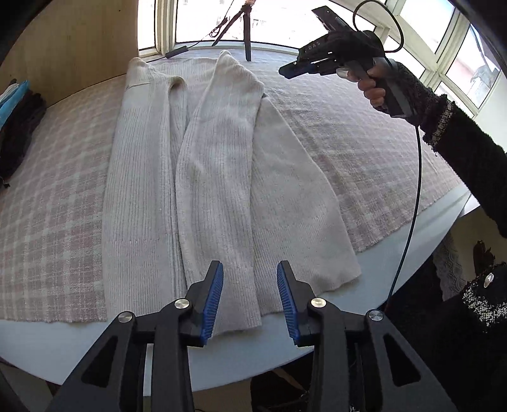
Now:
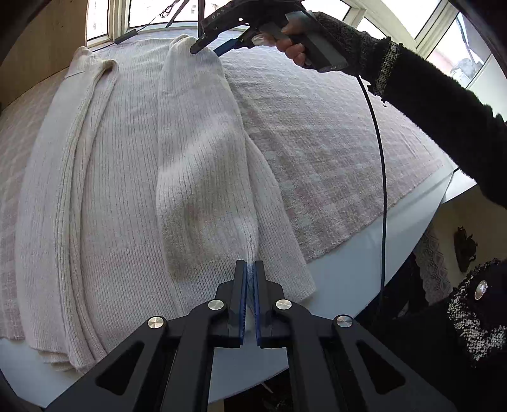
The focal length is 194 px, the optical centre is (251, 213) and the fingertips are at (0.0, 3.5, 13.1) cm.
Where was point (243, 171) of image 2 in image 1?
[310, 188]
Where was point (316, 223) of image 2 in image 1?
[359, 227]
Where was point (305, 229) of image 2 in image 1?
[353, 231]
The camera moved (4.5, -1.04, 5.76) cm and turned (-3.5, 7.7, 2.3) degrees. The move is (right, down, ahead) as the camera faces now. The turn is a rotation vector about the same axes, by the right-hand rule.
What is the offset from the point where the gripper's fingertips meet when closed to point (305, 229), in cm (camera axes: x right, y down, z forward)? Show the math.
Match in image 1: (353, 231)
Lens distortion: too large to triangulate
Estimated depth ≈ 16.2 cm
Right of the camera ≈ 4.7 cm
Down from the camera ≈ 1.4 cm
From the fingertips = (right, down, depth) − fingertips = (4.7, 1.4, 16.2) − (0.0, 3.5, 13.1) = (4.7, -2.1, 3.1) cm
Between the fingers? no
